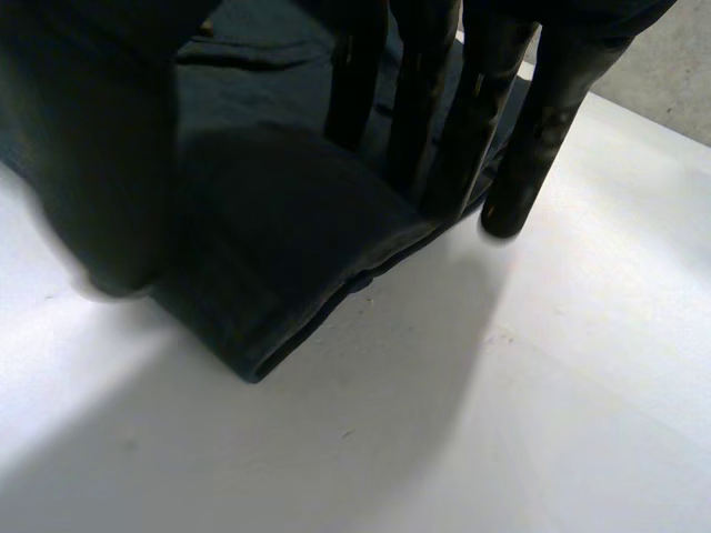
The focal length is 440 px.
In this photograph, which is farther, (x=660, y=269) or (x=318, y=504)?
(x=660, y=269)

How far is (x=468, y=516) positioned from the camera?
3.94 inches

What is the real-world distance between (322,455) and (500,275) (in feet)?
0.355

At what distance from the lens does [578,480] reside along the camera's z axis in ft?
0.382

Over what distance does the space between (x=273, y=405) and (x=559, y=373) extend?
3.78 inches

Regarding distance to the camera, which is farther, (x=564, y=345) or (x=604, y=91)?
(x=604, y=91)

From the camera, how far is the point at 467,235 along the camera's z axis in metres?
0.192

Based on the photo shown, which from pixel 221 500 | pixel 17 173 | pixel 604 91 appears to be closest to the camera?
pixel 221 500

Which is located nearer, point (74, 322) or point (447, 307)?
point (74, 322)

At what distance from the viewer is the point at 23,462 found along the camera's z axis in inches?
3.19

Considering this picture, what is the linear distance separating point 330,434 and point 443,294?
7.2 cm

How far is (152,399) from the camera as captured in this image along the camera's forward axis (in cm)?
9.7

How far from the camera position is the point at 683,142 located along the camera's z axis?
1.651 feet

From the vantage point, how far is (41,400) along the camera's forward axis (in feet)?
0.295

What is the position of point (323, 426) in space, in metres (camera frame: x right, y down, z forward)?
(-0.007, 0.040, 0.106)

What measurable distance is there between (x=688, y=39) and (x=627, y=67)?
6.1 cm

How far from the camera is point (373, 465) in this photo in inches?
4.03

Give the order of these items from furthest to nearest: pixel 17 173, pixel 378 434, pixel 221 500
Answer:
1. pixel 17 173
2. pixel 378 434
3. pixel 221 500

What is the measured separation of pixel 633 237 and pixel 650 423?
13.9 centimetres

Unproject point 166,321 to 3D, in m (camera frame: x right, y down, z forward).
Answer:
(-0.048, 0.015, 0.113)

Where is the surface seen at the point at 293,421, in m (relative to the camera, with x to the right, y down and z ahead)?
(-0.014, 0.038, 0.104)

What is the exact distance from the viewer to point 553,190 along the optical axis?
0.851 ft

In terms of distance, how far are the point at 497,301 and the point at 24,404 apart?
5.64 inches
